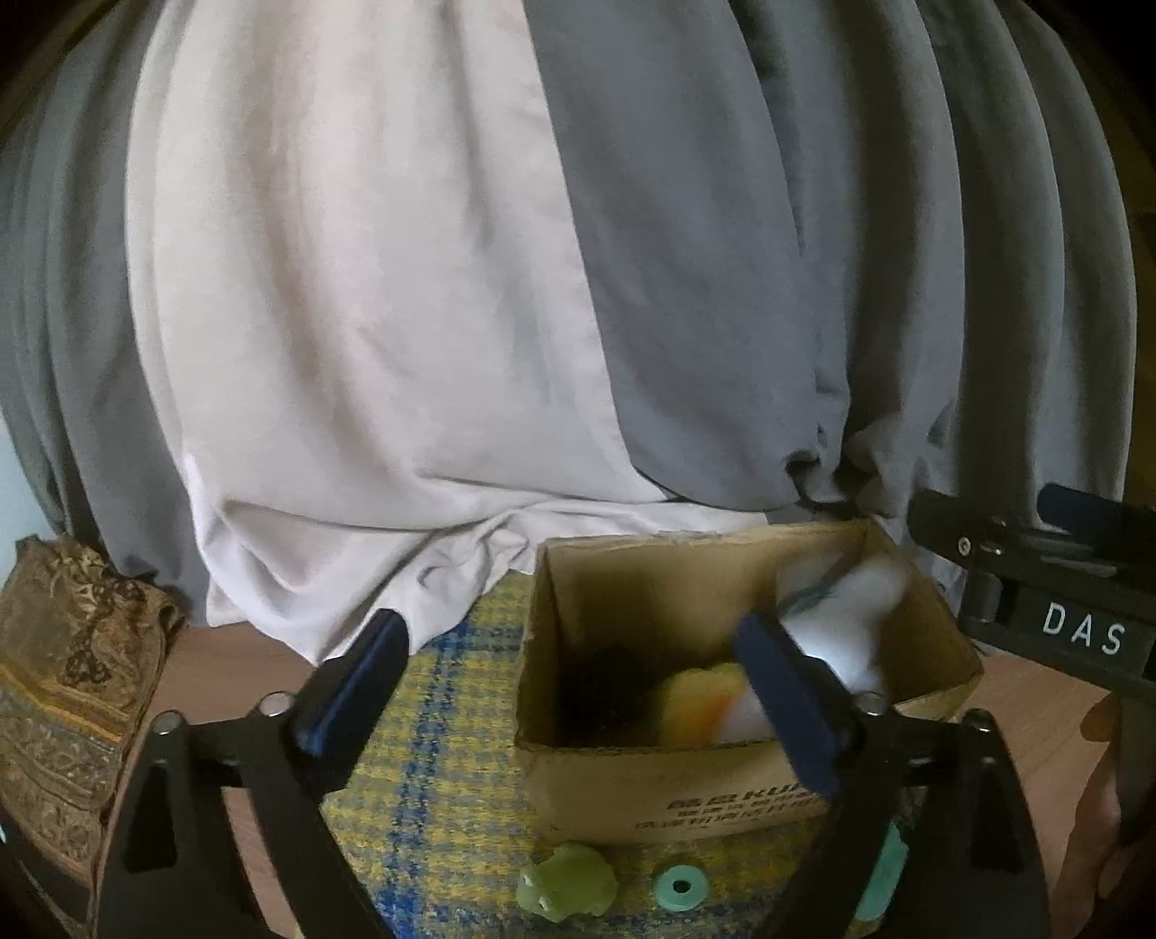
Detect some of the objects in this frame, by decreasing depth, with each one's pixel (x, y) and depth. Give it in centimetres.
- cardboard box: [676, 602]; 29.2 cm
- black fuzzy object: [605, 694]; 27.8 cm
- yellow blue plaid cloth: [434, 818]; 24.3 cm

